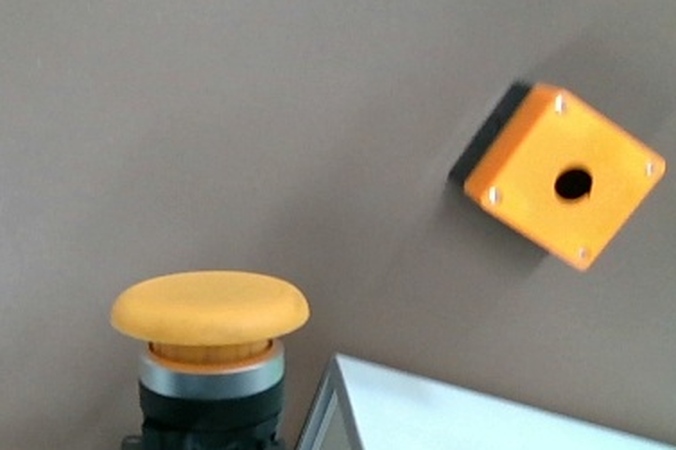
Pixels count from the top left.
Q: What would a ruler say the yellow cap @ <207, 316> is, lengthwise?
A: 1.6 in
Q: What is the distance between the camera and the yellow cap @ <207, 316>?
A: 5.4 in
